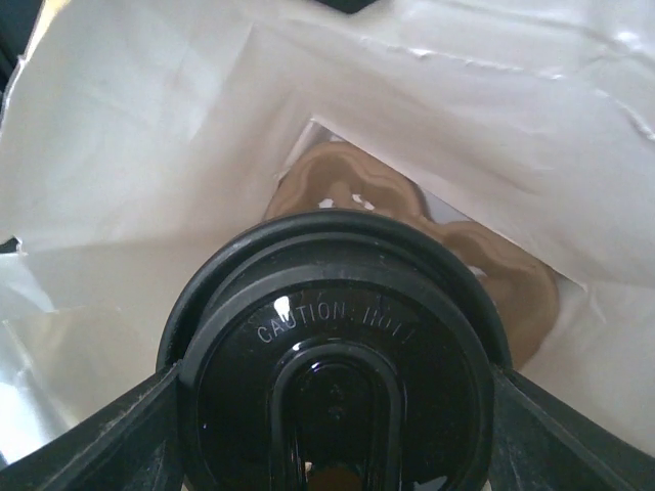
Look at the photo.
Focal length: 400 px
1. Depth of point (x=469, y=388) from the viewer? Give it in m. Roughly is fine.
0.08 m
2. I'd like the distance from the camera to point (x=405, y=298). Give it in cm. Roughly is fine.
8 cm
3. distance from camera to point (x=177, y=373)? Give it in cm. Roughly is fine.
8 cm
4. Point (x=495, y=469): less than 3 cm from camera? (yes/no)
no
